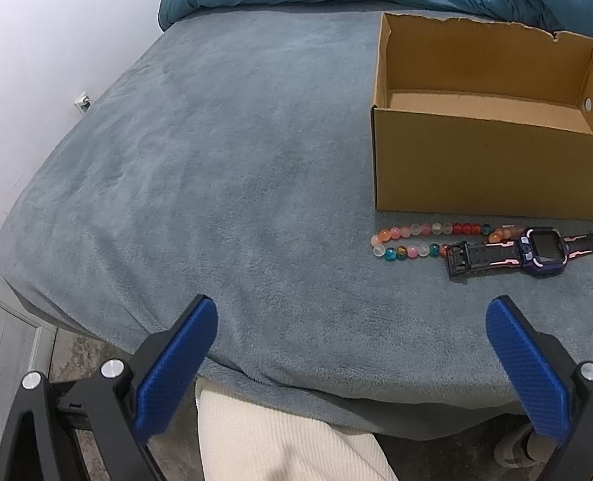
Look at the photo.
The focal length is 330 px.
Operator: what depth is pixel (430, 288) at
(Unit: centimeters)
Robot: approx. 24.3cm
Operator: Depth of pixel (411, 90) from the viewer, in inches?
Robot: approx. 15.3in
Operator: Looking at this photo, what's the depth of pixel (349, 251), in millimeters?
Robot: approx. 276mm
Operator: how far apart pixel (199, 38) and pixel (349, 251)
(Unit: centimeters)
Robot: approx. 65.9cm
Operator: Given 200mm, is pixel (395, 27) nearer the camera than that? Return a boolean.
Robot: false
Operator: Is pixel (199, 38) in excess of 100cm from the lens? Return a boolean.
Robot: false
